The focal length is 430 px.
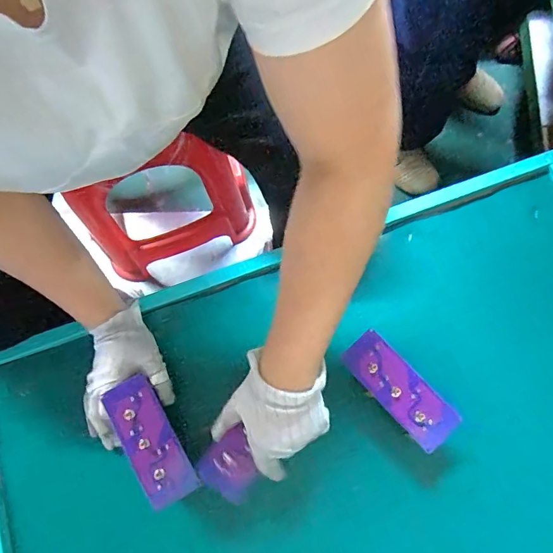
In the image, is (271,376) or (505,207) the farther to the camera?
(505,207)

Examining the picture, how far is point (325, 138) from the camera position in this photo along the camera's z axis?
1.037ft

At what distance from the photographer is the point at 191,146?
726 millimetres

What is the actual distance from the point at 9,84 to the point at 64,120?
0.134 ft

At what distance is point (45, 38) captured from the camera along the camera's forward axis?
23.1 cm

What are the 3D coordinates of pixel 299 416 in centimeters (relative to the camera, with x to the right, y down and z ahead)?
(2.2, 13.3, 40.8)

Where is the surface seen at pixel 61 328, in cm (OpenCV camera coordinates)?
(-29.4, 7.1, 58.7)

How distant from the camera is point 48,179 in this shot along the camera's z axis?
343mm

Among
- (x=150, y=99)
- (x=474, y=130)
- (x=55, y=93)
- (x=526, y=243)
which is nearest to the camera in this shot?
(x=55, y=93)

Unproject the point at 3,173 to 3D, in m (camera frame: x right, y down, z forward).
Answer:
(-0.197, -0.074, 0.309)

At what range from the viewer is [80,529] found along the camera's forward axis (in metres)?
0.543

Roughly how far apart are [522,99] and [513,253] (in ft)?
2.423

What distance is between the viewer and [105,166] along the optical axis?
356 mm

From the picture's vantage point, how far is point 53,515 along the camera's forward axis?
0.531 m

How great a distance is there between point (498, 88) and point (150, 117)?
1.183 meters

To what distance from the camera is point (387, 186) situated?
0.346m

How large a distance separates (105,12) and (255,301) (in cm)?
38.3

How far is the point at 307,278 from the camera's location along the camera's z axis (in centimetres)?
39.7

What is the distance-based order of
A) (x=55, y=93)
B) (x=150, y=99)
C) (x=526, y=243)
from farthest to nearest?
(x=526, y=243) > (x=150, y=99) > (x=55, y=93)

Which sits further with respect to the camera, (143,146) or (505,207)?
(505,207)

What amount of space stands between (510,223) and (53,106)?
0.615 metres

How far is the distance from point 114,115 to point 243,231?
0.789 metres

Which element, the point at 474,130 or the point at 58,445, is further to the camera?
the point at 474,130
